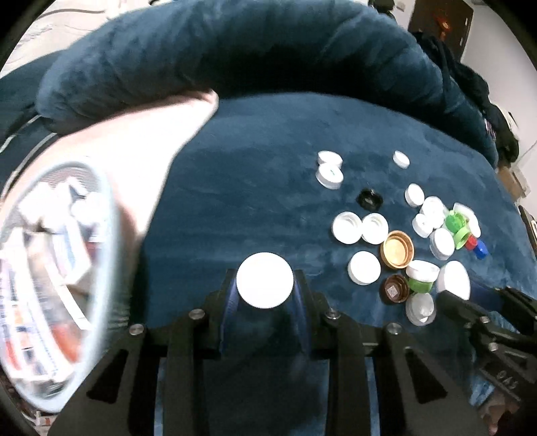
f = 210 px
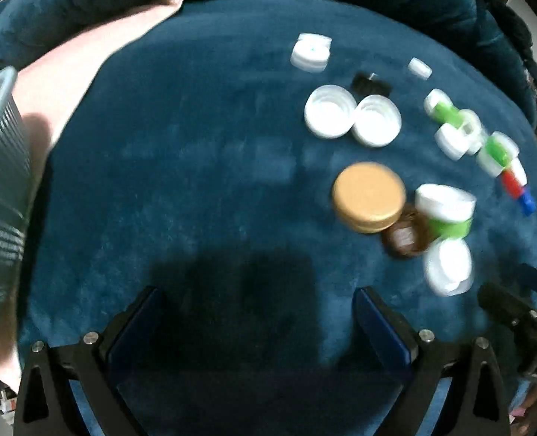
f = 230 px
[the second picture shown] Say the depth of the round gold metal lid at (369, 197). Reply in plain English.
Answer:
Close to 4.1 inches.
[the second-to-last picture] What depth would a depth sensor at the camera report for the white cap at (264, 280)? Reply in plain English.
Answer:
Looks like 4.8 inches.
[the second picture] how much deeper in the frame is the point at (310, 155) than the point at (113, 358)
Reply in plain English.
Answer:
The point at (310, 155) sits 3.1 inches further back.
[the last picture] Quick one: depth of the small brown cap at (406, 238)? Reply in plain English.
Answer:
4.4 inches.
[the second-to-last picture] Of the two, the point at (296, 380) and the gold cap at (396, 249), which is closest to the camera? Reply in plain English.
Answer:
I'd say the point at (296, 380).
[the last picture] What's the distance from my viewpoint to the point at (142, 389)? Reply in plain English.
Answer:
About 3.2 inches.
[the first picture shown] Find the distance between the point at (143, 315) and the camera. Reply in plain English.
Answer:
I'd say 6.1 inches.
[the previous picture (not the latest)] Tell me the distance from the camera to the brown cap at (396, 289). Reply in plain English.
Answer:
The depth is 7.1 inches.
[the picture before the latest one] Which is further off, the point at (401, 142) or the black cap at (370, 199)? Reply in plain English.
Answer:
It's the point at (401, 142).
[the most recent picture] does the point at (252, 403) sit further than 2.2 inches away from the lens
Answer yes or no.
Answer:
yes
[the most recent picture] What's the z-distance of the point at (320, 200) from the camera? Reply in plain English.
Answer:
Close to 4.9 inches.
